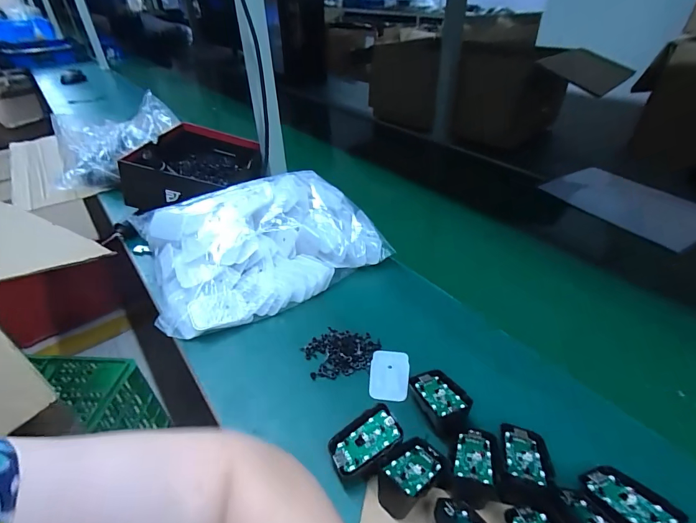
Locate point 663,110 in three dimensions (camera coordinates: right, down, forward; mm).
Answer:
(1018, -486, 1183)

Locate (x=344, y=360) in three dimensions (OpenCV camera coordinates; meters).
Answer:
(-0.005, 0.123, 0.459)

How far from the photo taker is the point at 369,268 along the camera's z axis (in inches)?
24.00

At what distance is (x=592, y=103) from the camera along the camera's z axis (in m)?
1.264

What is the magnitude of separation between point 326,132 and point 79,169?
82.8 cm

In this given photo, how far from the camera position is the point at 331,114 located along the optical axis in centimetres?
140.3

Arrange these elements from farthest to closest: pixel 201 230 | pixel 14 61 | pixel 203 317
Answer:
pixel 14 61 > pixel 201 230 > pixel 203 317

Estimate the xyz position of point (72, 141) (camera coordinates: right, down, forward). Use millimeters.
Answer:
(-616, -267, 867)

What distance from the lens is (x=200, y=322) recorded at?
19.42 inches

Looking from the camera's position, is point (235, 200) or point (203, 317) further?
point (235, 200)

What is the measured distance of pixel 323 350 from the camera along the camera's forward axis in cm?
47.8

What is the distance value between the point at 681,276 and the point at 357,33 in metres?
2.095

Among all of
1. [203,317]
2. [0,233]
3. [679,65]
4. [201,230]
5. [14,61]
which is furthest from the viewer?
[14,61]

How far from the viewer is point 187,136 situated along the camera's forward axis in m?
0.827

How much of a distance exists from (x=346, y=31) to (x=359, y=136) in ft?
4.456

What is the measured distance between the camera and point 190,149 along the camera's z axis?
2.752 feet

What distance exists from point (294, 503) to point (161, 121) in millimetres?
902

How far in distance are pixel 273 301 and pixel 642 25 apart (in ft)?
5.924

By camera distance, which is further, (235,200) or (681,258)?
(681,258)

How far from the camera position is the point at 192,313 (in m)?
0.493

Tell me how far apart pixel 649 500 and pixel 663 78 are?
1.333 meters

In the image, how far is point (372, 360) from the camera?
1.521ft

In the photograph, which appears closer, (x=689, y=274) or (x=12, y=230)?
(x=12, y=230)
